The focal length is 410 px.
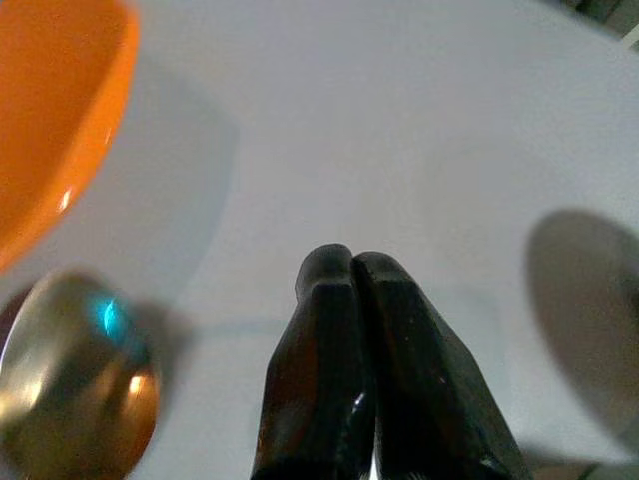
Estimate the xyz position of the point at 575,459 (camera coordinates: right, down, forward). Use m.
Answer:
(0.105, 0.093, 0.167)

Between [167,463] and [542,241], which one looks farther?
[542,241]

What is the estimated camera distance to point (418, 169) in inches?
8.69

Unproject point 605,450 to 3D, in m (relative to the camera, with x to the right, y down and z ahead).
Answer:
(0.121, 0.092, 0.172)

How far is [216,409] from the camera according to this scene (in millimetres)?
130

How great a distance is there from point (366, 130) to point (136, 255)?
136 mm

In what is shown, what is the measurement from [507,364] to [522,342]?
0.016m

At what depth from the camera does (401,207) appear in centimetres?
20.2

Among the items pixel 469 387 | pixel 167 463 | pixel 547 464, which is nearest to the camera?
pixel 469 387

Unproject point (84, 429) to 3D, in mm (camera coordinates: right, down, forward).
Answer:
(-70, 57, 119)

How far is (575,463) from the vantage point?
0.166 metres

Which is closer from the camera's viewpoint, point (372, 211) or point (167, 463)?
point (167, 463)

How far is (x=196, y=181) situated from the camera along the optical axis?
0.166 m

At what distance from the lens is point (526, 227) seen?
0.746ft

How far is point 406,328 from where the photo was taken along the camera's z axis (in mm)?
64

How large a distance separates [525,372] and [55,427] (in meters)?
0.179

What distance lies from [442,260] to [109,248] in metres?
0.143

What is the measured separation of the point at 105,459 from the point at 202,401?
3.0 centimetres

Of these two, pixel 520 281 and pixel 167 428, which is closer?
pixel 167 428

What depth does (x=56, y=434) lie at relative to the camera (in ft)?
0.383

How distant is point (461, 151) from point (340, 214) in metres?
0.103

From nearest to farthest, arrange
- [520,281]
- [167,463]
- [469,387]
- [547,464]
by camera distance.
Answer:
[469,387]
[167,463]
[547,464]
[520,281]

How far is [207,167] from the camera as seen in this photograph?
17.1 cm
